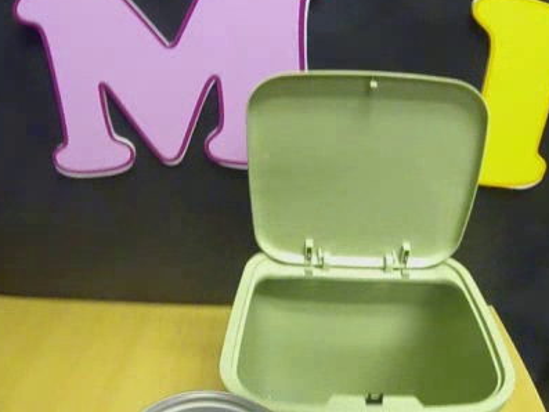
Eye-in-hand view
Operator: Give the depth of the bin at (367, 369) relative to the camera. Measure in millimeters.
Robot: 512 mm
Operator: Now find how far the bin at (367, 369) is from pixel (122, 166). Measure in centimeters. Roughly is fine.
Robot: 43 cm
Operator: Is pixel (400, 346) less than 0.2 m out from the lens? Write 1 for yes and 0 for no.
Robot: 0
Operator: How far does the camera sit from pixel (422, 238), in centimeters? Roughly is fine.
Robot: 39 cm
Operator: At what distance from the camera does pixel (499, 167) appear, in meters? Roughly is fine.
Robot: 0.54 m
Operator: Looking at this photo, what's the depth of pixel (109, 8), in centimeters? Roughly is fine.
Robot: 42 cm
